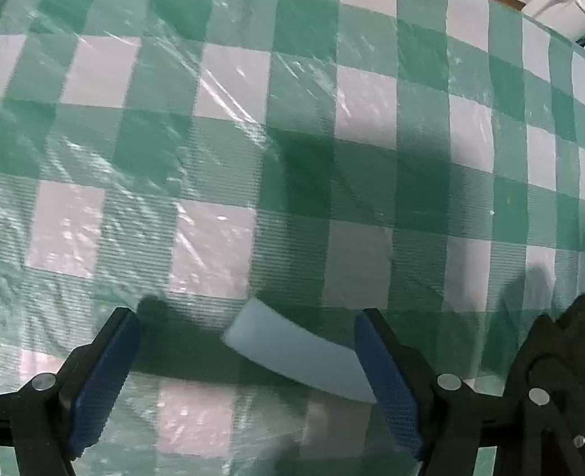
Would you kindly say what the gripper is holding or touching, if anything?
The gripper doesn't appear to be holding anything, though its right finger is very close to or overlapping a pale strip in the view.

Q: distance between point (501, 62) and the green checked tablecloth at (191, 122)? Measure in centimetres. Round it. Leave out the unit.
17

what is distance of the white foam strip at (297, 355) to the camera
Measure in centimetres. Round it. Leave out the unit.
12

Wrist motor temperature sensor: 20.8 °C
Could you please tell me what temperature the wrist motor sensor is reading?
20.8 °C

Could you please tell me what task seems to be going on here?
The gripper seems to be positioned to pick up a small pale strip from the surface.

Which has more distance from the camera: point (126, 357) or the green checked tablecloth at (191, 122)?
green checked tablecloth at (191, 122)

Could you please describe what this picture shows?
It shows a pale, flat strip lying on a shiny green and white checked covering, with two gripper fingers at the bottom and a dark object at the lower right.

For this image, determine the depth of point (307, 1). Measure in centimetres. Round it. Leave out the unit.
13

